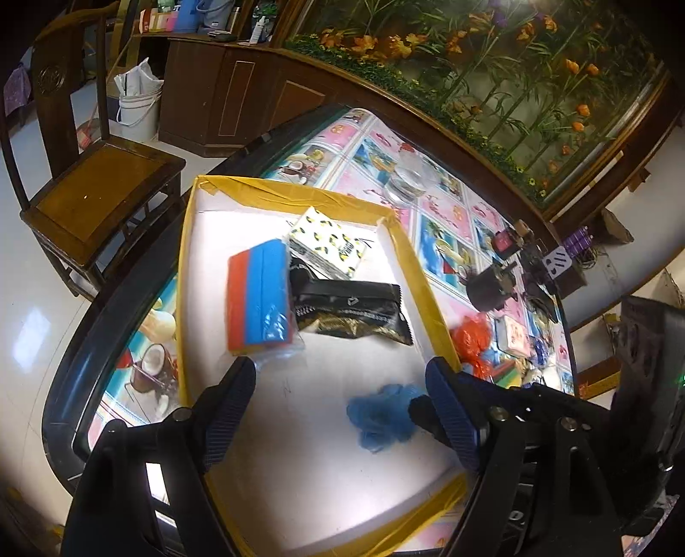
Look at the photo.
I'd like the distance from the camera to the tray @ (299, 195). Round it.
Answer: 10 inches.
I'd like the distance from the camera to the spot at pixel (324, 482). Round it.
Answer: 6 inches.
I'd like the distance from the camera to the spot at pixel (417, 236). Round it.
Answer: 15 inches.
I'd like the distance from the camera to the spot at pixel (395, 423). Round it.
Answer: 7 inches.
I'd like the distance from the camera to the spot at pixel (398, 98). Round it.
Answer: 40 inches.
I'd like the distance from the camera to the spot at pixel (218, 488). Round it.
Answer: 5 inches.
